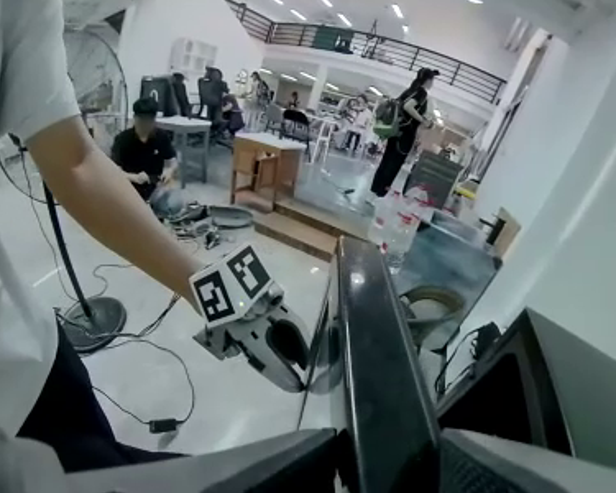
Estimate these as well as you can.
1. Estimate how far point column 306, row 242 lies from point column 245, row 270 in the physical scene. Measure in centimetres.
204.6 cm.
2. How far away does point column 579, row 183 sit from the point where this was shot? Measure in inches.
29.7 in.
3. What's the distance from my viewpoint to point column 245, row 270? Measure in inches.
12.0 in.
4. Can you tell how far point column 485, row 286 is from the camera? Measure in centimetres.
114.6 cm.
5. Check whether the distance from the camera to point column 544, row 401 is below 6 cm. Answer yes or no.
No.
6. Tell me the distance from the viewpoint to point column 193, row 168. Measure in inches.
134.5 in.
